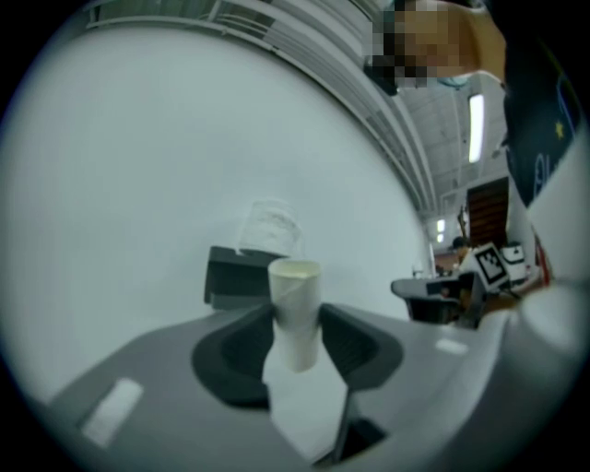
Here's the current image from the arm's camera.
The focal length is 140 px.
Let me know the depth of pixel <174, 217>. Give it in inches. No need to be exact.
I'd estimate 8in.

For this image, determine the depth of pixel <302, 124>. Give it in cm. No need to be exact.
Close to 53cm.

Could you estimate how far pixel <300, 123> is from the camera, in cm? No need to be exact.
Estimated at 52cm.

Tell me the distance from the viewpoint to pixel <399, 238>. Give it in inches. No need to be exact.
Depth: 41in.

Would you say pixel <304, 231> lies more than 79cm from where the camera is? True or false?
False.

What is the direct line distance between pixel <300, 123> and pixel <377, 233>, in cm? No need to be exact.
The distance is about 70cm.

